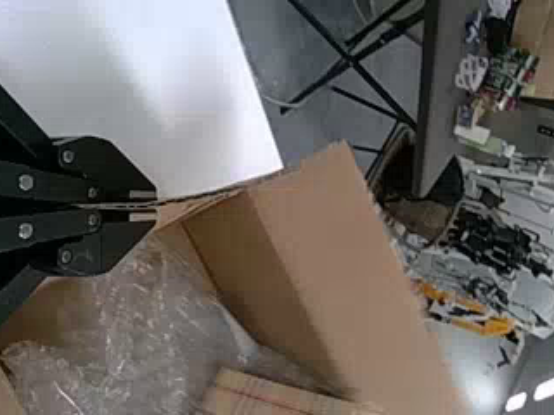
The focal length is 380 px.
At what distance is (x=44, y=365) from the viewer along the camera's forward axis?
10.21 inches

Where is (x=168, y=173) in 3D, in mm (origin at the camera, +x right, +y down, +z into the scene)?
(-107, -34, 383)

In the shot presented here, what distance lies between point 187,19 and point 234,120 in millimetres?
112

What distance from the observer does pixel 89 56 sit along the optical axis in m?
0.31

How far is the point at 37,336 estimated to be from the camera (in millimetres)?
272

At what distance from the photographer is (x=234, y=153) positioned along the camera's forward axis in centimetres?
44.2

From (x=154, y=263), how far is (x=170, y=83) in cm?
17.2

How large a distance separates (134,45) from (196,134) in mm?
100

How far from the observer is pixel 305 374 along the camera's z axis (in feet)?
1.06

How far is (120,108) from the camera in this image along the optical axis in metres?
0.33

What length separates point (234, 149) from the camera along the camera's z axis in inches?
17.38

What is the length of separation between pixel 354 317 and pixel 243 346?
102 mm

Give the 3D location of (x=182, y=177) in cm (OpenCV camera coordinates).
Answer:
(-9.6, -3.1, 39.6)

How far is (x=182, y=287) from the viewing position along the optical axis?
0.32m

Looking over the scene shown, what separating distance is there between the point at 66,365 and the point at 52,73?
21.2 centimetres

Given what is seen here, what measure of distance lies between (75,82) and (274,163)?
25.2cm

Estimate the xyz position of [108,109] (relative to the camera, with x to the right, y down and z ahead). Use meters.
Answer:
(-0.141, -0.083, 0.326)

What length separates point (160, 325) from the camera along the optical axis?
0.30 meters
